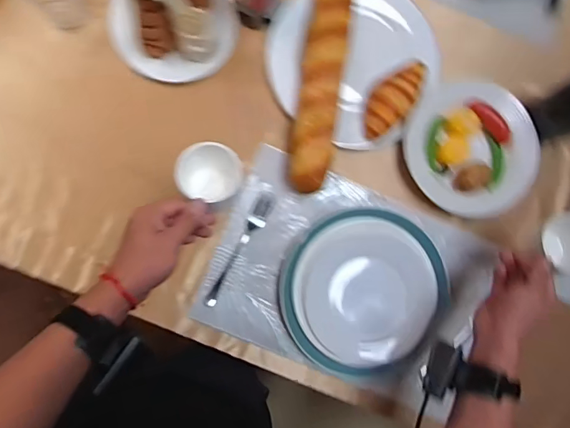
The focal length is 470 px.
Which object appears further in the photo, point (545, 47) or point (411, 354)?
point (545, 47)

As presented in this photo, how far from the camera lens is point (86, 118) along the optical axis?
0.75 m

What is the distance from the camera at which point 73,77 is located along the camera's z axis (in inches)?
29.44

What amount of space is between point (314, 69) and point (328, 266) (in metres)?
0.31

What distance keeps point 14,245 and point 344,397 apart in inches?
22.69

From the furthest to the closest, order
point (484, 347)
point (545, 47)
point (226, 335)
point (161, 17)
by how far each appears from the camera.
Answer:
point (545, 47) → point (226, 335) → point (161, 17) → point (484, 347)

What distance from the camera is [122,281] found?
0.49 meters

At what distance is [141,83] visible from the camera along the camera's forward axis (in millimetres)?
754

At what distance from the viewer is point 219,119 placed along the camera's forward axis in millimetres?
771

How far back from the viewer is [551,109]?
79.9 centimetres

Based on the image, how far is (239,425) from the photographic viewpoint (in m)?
0.66

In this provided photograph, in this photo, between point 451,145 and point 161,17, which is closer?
point 161,17

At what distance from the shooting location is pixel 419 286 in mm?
769

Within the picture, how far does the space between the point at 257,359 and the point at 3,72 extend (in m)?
0.60

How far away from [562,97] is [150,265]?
68.8 centimetres

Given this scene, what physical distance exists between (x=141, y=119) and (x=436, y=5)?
0.57 m

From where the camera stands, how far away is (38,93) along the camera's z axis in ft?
2.44

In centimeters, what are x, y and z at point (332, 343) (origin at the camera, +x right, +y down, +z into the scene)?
(7.6, 20.8, 76.1)

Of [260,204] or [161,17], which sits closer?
[161,17]

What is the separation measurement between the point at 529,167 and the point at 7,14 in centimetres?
88.9

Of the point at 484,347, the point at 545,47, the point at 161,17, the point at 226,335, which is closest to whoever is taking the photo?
the point at 484,347

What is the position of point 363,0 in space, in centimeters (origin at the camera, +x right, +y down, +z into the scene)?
(13.2, -35.6, 79.2)

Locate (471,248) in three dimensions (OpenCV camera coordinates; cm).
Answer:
(31.4, 5.7, 79.8)
